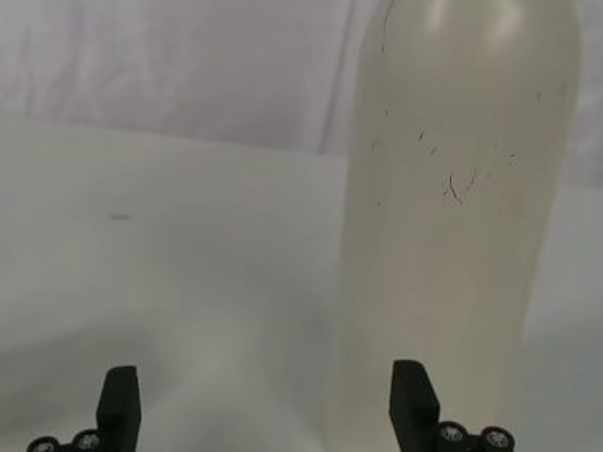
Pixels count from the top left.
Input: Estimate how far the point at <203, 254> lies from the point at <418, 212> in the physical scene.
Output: 21.9 cm
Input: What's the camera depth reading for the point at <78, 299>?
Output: 34.1 cm
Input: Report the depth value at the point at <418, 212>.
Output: 19.6 cm
